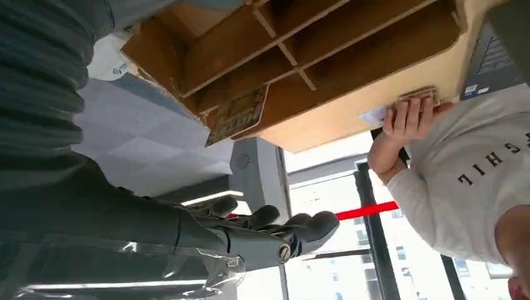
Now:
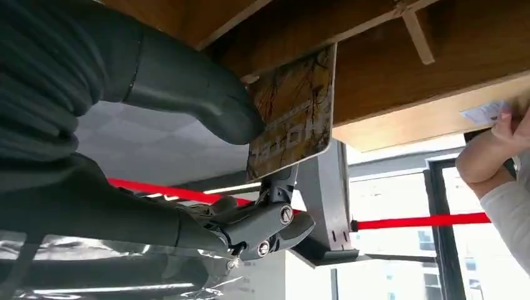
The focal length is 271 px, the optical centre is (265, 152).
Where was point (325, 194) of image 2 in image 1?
[268, 198]
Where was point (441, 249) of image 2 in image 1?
[373, 240]
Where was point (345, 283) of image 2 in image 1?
[295, 287]
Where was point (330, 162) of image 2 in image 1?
[270, 168]
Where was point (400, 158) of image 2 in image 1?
[334, 163]
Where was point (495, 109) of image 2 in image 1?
[381, 112]
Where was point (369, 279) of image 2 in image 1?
[316, 279]
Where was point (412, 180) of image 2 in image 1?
[345, 181]
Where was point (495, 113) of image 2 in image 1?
[382, 115]
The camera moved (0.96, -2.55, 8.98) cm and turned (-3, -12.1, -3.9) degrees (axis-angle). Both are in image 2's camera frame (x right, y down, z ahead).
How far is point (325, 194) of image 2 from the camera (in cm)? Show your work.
In image 1: (268, 198)
Lens distortion: small
With the camera's turn undone = (268, 198) rotated by (3, 12.1, 3.9) degrees = (323, 186)
Disparity in y = 186 - 194 = -8 px, too small to triangulate
Depth by eye ≈ 129.6 cm
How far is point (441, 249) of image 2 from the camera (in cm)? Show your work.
In image 1: (373, 240)
Lens distortion: small
With the camera's turn undone = (373, 240) rotated by (3, 12.1, 3.9) degrees = (437, 243)
Disparity in y = 243 - 249 = -6 px, too small to triangulate
Depth by eye ≈ 289.8 cm
